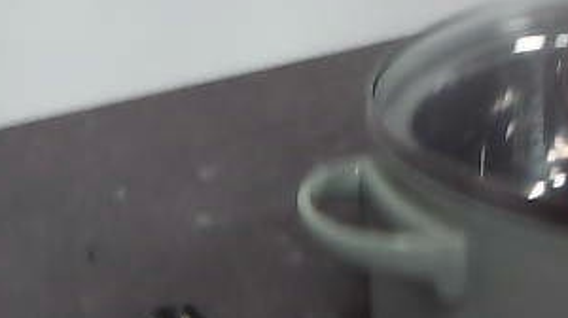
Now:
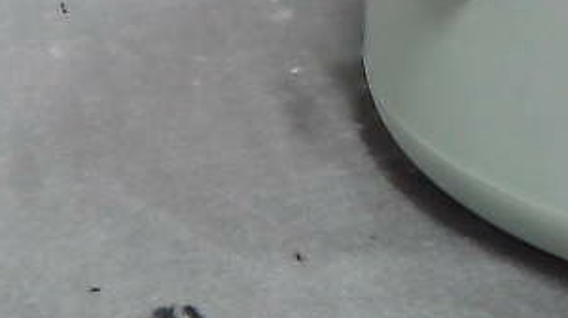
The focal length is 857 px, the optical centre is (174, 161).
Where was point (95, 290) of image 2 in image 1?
out of view
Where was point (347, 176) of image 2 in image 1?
out of view
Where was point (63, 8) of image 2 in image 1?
[91, 255]
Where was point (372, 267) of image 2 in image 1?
out of view
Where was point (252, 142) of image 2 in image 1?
out of view
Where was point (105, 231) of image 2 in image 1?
out of view
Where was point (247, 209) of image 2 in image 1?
out of view
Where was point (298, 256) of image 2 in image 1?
out of view
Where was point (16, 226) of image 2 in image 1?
out of view
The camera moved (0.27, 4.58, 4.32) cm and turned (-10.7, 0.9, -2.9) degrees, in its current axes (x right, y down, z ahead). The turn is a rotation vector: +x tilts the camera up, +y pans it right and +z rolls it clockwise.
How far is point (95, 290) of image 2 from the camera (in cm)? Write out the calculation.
Match in image 1: out of view, so can't triangulate
Depth by eye ≈ 30.4 cm
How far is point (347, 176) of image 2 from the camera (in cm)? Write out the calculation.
Match in image 1: out of view, so can't triangulate
Depth by eye ≈ 34.2 cm
